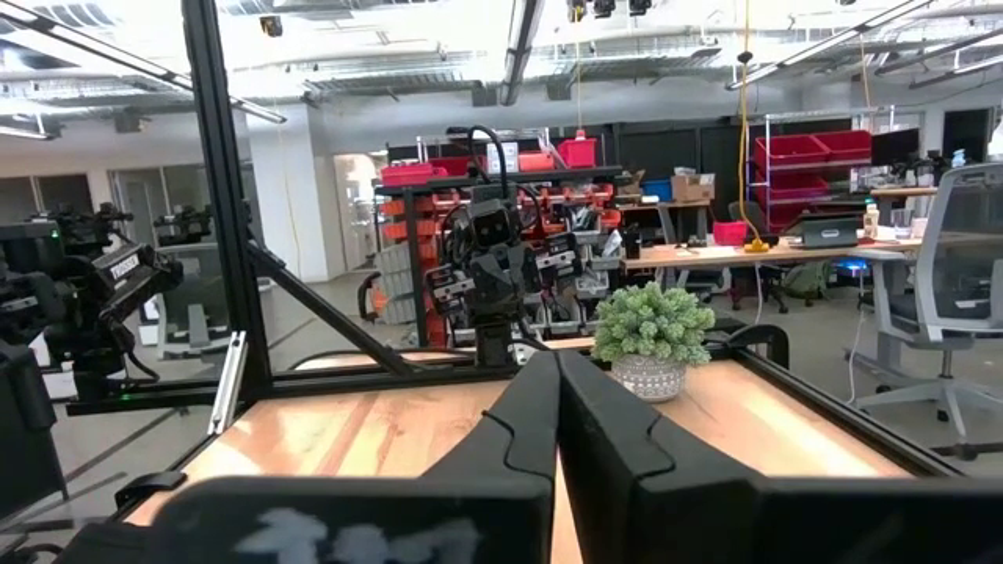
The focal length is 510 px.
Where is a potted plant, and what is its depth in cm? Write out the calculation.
Position in the image: (655, 321)
Opposite edges: (611, 298), (687, 366)
Span in pixels = √((687 - 611)² + (366 - 298)²) = 102 px
True span ≈ 12.1 cm
Distance from the camera = focal length × true span / span in pixels = 510 × 12.1 / 102 = 60.5 cm
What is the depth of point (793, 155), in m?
3.703
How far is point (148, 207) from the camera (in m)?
4.395
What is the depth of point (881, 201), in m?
3.304
